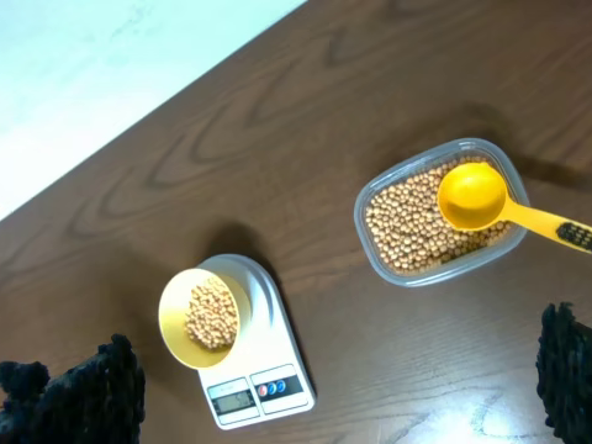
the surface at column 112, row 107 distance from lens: 60.0cm
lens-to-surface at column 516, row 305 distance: 40.6cm
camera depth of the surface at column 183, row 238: 60.8cm
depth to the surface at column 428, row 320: 44.6cm
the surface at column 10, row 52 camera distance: 45.3cm
